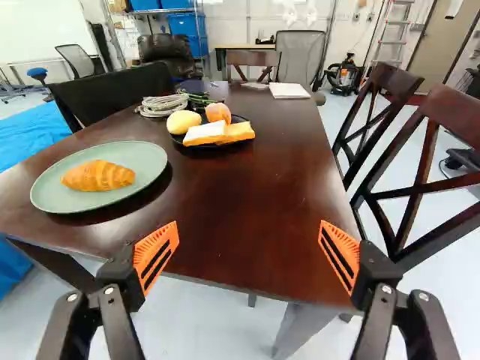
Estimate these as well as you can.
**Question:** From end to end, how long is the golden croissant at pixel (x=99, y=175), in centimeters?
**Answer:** About 13.6 centimeters, I think.

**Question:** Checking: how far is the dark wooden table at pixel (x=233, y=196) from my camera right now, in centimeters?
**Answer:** Roughly 33.8 centimeters from the viewpoint.

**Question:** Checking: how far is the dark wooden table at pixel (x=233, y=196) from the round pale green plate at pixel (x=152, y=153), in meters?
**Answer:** Looks like 0.241 meters.

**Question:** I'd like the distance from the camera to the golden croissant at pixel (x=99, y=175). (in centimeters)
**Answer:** That's 32.7 centimeters.

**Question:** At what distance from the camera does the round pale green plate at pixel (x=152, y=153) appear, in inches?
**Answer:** Looks like 16.7 inches.

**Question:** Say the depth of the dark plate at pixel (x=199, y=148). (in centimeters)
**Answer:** Approximately 47.0 centimeters.

